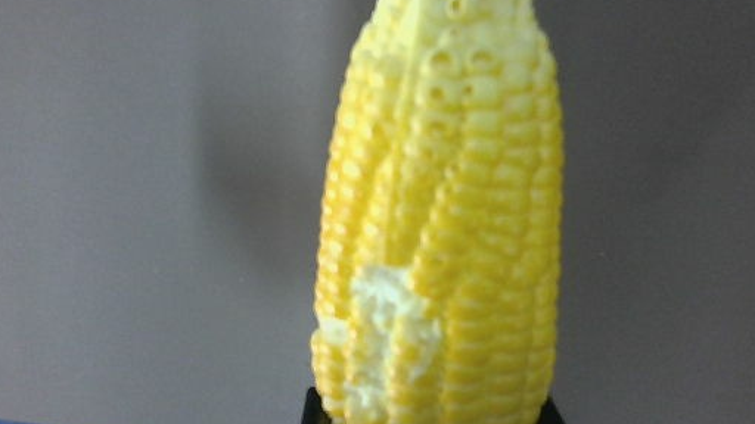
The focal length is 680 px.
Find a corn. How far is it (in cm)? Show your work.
Location: (441, 267)
Endpoints: (325, 183), (562, 197)
Size in the image = √((562 - 325)² + (197 - 183)²) = 237 px
True size ≈ 4.4 cm
Depth = focal length · true size / size in the image = 680 · 4.4 / 237 = 12.6 cm
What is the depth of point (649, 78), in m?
0.179
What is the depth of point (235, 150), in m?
0.189
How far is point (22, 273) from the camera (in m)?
0.202
